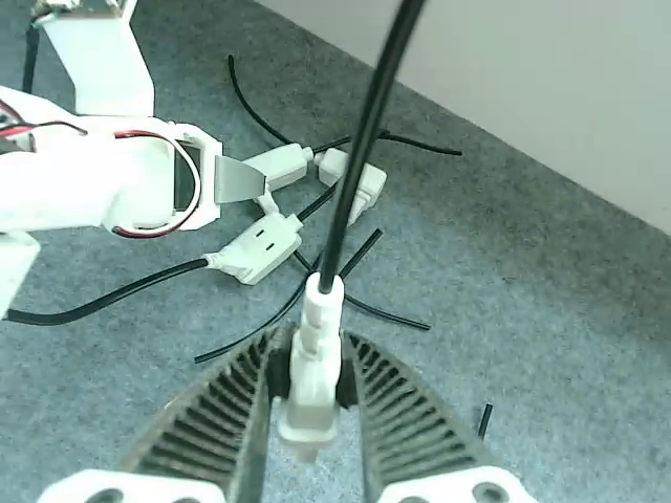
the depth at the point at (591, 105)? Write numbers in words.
Thirty-five centimetres.
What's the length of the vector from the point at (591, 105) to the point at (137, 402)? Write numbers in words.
Thirty-eight centimetres.
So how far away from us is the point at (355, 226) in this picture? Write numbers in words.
Thirty-seven centimetres.
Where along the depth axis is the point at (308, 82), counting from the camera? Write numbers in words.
Forty-one centimetres.
